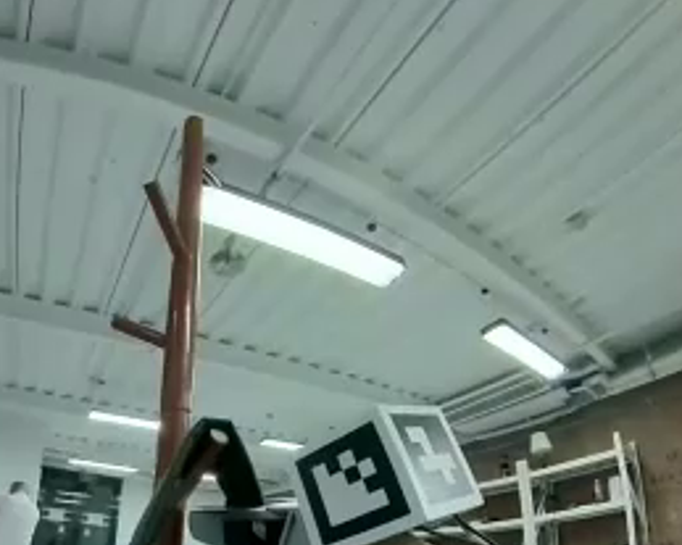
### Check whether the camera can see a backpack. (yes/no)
No

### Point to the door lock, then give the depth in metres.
I can't see the door lock here.

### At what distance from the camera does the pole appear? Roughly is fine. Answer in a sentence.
That's 0.3 m.

